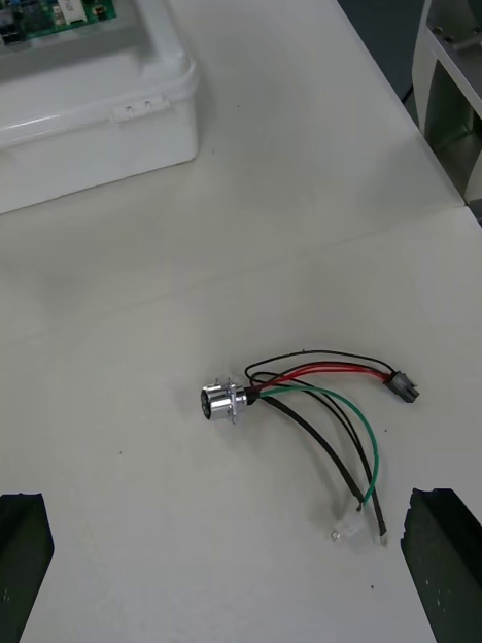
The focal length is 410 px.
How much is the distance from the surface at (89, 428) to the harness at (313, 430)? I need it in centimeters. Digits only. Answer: 17.9
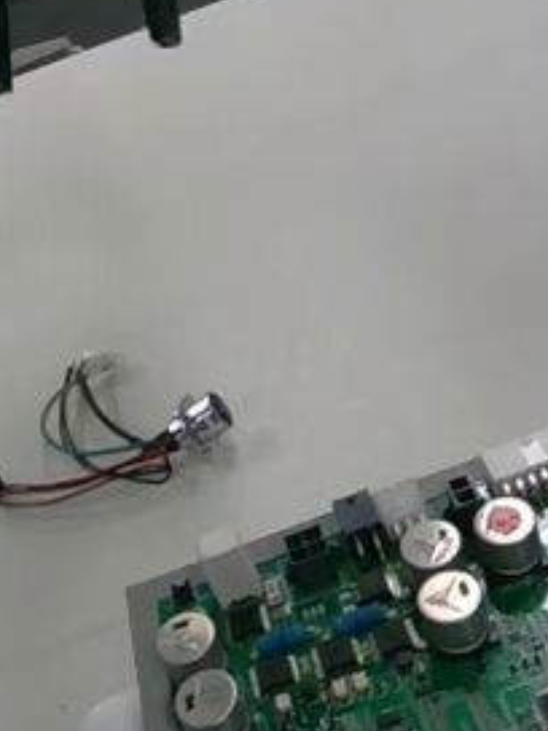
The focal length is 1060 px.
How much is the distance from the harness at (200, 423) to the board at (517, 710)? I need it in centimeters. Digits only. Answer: 34.2
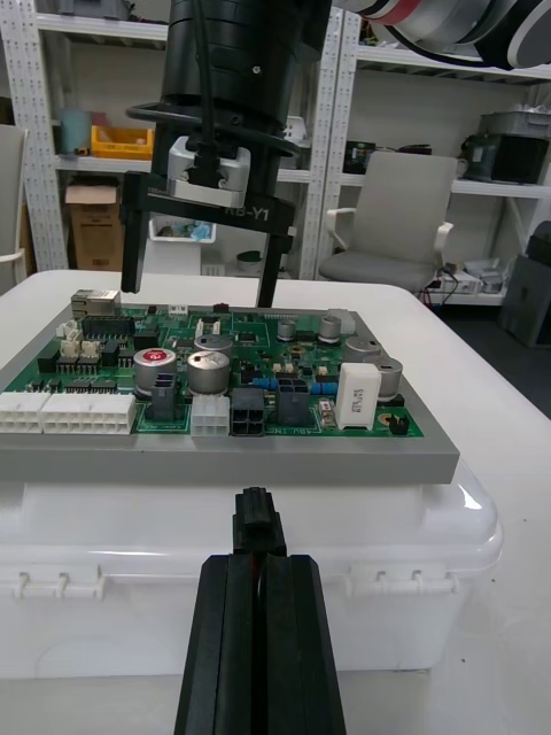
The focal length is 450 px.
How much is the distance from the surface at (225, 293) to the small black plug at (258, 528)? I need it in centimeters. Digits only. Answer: 69.8
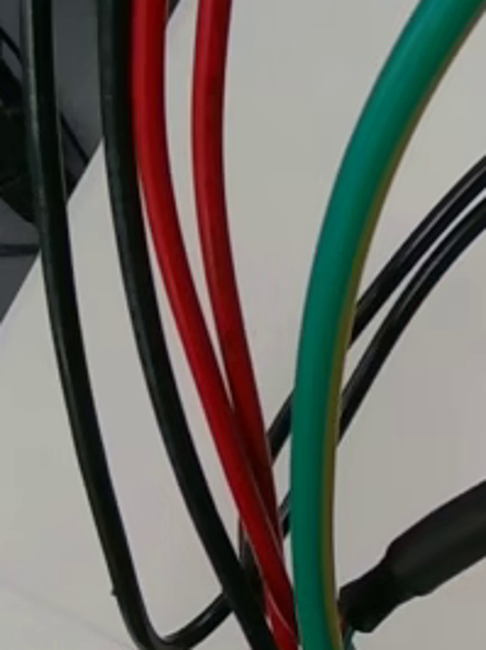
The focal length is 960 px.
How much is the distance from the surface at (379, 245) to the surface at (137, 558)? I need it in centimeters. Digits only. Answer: 16.8
